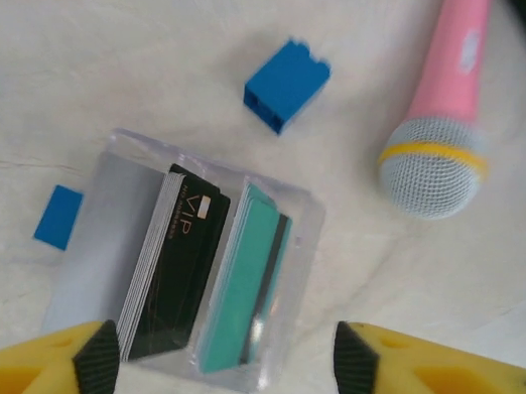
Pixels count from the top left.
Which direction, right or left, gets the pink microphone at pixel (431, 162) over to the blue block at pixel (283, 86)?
Left.

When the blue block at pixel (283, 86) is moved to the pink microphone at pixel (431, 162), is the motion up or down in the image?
Down.

